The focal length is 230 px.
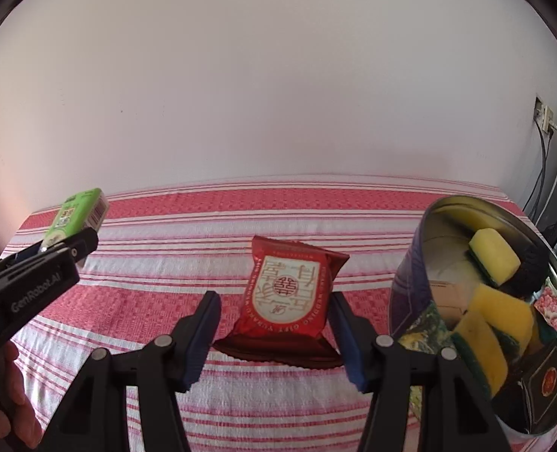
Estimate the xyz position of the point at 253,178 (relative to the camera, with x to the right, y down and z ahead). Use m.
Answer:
(-0.037, -0.072, 0.344)

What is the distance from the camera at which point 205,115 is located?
0.282m

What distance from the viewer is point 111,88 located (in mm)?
226

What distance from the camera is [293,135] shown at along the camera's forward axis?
1.031 ft

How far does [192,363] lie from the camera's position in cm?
7.0

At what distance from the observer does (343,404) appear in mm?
115

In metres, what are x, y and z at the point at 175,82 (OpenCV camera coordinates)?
(-0.136, -0.194, 0.245)

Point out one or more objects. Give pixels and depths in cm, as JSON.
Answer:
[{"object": "round metal tin", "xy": [408, 289], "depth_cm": 13.8}, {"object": "red snack packet", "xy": [287, 289], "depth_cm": 11.1}]

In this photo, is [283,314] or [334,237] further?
[334,237]

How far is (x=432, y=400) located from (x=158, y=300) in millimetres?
207

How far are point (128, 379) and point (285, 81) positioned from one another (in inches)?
12.88

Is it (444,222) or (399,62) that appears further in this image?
(399,62)

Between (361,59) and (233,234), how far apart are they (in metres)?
0.289

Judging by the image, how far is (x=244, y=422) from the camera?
10.7 cm

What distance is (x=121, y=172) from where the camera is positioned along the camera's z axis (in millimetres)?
315

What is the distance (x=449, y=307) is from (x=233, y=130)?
1.061 feet

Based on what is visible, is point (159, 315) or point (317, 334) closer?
point (317, 334)

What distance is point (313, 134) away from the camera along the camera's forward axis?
1.033 feet
